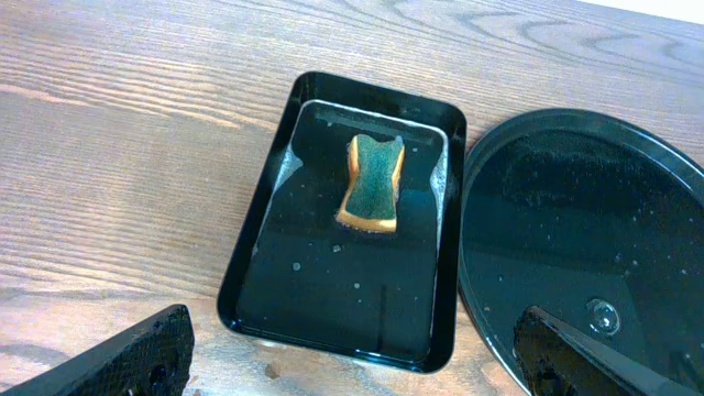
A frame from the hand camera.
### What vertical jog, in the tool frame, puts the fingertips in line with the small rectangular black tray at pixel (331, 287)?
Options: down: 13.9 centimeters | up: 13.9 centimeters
down: 13.9 centimeters

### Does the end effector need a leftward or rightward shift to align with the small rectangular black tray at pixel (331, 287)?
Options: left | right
left

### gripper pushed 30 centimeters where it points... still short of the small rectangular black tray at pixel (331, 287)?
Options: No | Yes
No

